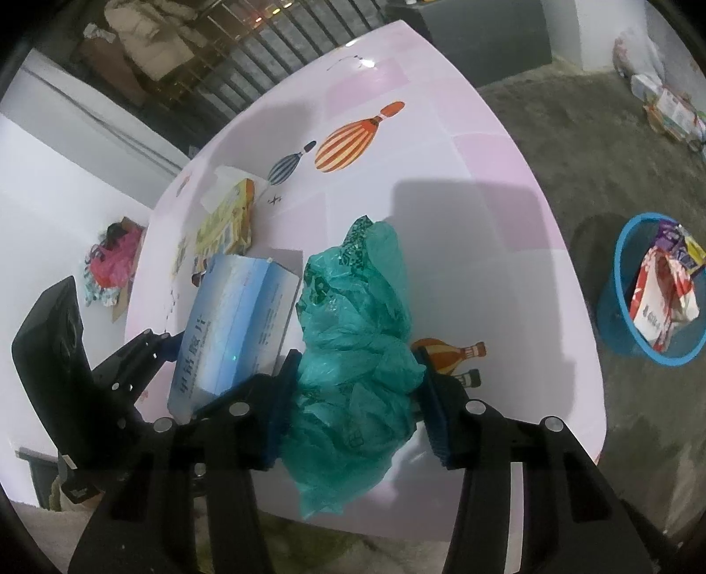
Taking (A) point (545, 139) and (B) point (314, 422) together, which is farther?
(A) point (545, 139)

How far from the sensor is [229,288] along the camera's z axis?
0.456 ft

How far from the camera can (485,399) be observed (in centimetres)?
9.4

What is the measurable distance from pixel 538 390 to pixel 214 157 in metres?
0.460

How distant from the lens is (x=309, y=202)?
0.184 m

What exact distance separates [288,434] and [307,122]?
0.859 ft

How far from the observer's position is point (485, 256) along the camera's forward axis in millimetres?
114

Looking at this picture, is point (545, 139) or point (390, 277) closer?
point (390, 277)

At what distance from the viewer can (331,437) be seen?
0.085 metres

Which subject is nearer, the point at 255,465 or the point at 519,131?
the point at 255,465

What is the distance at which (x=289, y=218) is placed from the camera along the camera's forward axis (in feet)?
0.621

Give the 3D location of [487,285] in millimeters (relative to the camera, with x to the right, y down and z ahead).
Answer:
(59, -1, 110)

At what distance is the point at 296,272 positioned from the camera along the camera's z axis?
0.552 feet

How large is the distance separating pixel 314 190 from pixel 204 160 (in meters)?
0.324

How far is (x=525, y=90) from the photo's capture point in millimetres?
631

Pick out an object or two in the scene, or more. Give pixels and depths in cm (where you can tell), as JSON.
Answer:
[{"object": "green plastic bag", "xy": [358, 318], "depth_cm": 10.2}, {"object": "blue bin", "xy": [612, 309]}]

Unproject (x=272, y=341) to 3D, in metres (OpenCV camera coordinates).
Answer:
(-0.046, 0.031, 0.150)

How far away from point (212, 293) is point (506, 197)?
167mm
